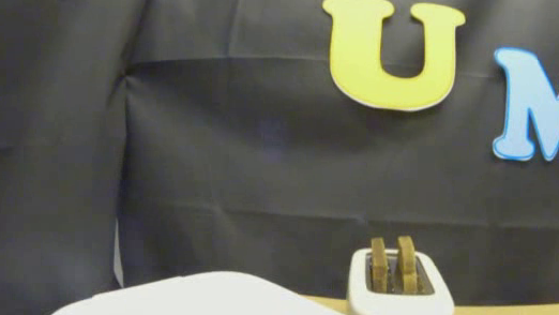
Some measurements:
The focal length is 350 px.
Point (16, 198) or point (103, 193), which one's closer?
point (16, 198)

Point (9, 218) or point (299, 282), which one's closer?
point (9, 218)

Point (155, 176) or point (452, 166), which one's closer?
point (452, 166)

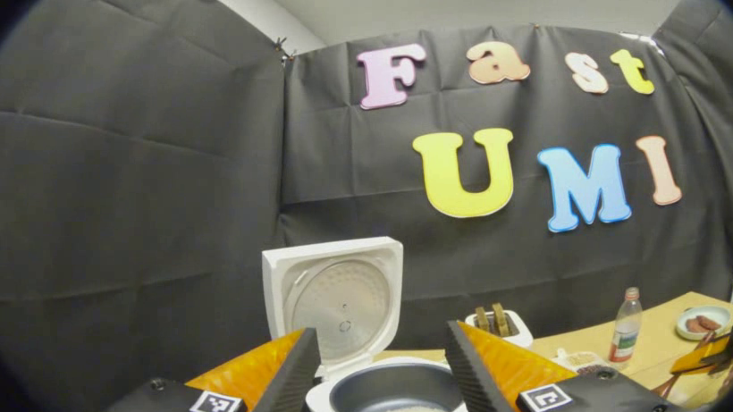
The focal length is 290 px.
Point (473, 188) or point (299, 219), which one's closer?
point (473, 188)

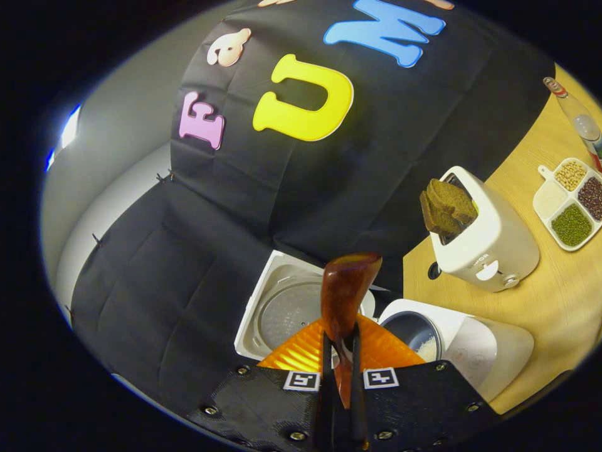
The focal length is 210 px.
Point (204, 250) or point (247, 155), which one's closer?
point (247, 155)

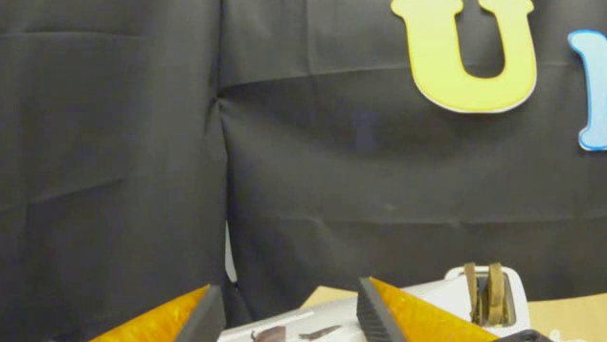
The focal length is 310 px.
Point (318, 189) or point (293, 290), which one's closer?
point (318, 189)

